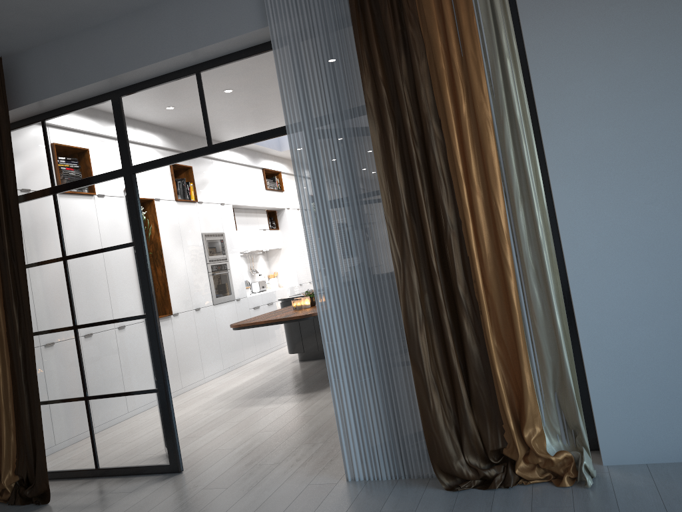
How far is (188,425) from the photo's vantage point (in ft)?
17.8

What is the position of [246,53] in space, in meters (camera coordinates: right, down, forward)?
(-0.61, -1.21, 3.82)

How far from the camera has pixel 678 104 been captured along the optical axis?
2840 mm

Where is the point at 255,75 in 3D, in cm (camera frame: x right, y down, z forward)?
(-55, -107, 381)

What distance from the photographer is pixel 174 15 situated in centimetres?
375

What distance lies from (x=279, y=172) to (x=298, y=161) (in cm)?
757

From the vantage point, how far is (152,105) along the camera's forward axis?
13.4 ft

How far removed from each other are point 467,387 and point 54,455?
3.21m

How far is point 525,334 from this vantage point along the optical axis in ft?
10.00

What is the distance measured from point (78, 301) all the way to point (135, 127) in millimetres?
1341

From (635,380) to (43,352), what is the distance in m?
4.00

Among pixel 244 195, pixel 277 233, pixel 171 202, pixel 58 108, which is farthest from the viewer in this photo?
pixel 277 233

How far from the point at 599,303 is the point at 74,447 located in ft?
12.3

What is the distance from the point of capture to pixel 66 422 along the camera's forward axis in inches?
173

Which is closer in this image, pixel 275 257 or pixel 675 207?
pixel 675 207

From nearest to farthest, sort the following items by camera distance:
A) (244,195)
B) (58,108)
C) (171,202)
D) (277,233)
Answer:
(58,108) → (171,202) → (244,195) → (277,233)

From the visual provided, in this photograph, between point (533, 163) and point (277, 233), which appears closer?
point (533, 163)

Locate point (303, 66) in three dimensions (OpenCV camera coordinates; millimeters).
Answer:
(-219, -1014, 3441)

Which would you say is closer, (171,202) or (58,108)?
(58,108)

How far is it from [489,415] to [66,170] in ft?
11.1

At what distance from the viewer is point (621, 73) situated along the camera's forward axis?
2.92m

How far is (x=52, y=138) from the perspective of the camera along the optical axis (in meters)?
4.36

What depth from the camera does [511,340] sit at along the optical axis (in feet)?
9.86
